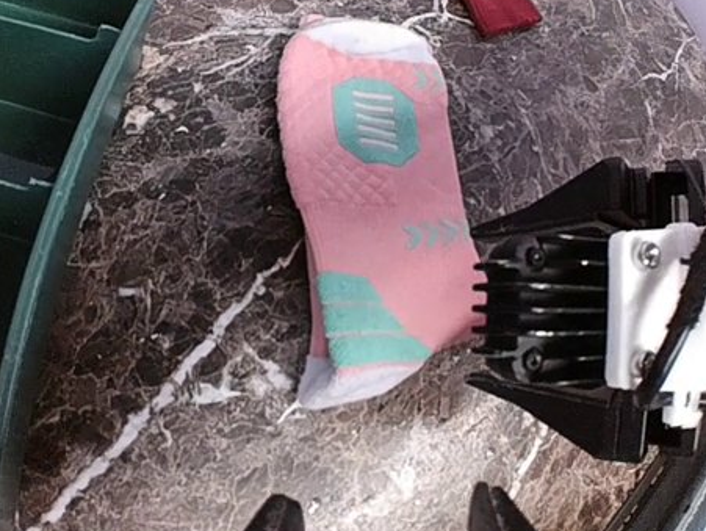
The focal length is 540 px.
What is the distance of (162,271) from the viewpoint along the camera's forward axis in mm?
222

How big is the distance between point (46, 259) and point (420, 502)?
7.71 inches

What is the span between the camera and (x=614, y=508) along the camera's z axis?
28.3 centimetres

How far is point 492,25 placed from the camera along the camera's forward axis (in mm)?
336

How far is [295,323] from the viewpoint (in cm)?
24.0

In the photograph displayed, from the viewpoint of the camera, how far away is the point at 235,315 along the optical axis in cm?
23.1

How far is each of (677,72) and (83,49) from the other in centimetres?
52.8

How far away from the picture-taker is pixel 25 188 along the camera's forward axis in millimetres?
143

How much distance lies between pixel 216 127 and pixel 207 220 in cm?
4.8

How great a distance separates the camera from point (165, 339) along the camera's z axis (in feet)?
0.71

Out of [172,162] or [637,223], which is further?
[172,162]

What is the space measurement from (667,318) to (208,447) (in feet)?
0.59

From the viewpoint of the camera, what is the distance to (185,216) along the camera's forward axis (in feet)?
0.76

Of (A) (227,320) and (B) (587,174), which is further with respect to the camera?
(A) (227,320)

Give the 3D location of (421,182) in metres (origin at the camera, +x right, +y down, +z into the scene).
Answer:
(0.034, -0.041, 0.265)

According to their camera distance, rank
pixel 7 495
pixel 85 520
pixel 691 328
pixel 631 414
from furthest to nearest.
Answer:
pixel 85 520 → pixel 631 414 → pixel 7 495 → pixel 691 328

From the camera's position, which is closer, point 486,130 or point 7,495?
point 7,495

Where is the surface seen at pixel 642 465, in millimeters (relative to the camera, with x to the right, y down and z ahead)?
(187, 134, 301)

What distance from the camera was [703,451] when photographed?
329mm

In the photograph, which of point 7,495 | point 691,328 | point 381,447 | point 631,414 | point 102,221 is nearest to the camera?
point 691,328

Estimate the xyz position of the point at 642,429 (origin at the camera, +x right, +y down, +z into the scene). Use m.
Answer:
(0.096, 0.056, 0.156)

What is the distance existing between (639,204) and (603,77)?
0.26 m

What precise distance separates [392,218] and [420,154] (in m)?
0.04
